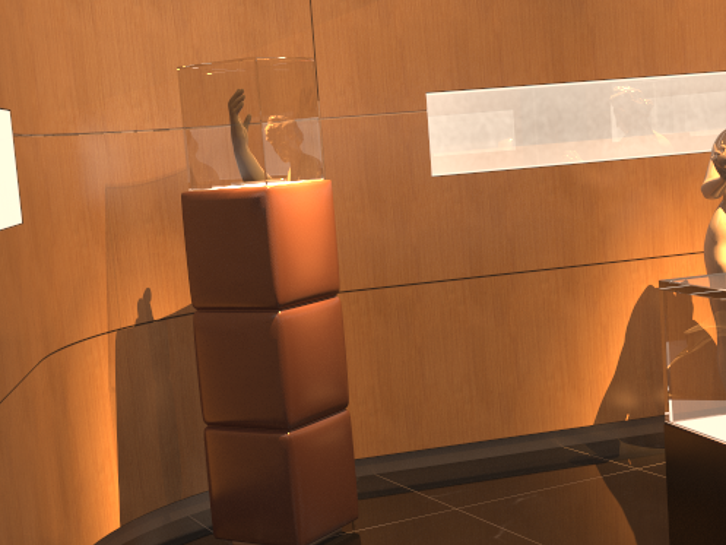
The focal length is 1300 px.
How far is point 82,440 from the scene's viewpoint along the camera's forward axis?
204 inches

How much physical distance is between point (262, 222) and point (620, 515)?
1.95 m

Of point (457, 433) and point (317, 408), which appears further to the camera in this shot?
point (457, 433)

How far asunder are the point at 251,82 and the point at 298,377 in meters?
1.18

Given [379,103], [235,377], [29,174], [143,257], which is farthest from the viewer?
[379,103]

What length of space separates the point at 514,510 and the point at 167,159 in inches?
85.7

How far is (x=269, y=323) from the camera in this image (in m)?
5.12

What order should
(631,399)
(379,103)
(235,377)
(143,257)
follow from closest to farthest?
(235,377)
(143,257)
(379,103)
(631,399)

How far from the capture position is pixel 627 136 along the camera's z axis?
21.7 ft

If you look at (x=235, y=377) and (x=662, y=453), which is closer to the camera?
(x=235, y=377)

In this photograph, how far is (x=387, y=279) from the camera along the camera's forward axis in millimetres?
6319

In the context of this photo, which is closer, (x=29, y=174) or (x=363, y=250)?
(x=29, y=174)

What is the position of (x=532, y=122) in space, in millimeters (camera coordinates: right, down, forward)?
(839, -744, 6470)

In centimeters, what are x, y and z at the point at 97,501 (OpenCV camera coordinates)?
(-110, 95, 529)

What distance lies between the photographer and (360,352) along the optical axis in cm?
631

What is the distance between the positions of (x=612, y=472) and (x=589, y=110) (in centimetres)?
181

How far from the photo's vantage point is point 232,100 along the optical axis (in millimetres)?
5118

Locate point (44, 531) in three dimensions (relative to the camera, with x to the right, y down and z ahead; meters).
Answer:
(-1.12, 0.91, 4.50)

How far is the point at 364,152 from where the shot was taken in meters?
6.24

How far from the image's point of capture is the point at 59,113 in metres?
5.17

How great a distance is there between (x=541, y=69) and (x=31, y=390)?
10.4 ft

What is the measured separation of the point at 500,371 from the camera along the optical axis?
21.4ft

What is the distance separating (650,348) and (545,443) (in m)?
0.74
